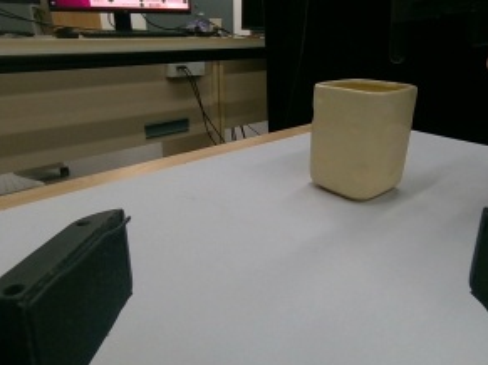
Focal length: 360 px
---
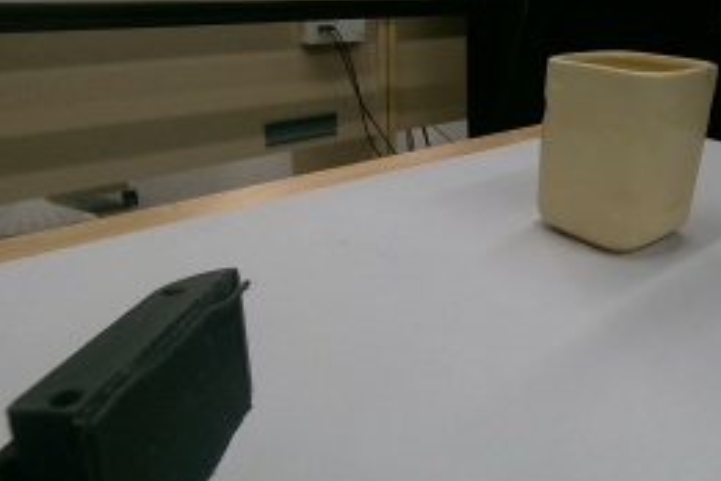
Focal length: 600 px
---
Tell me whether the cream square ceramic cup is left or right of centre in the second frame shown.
right
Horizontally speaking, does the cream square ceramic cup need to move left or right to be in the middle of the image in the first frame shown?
left
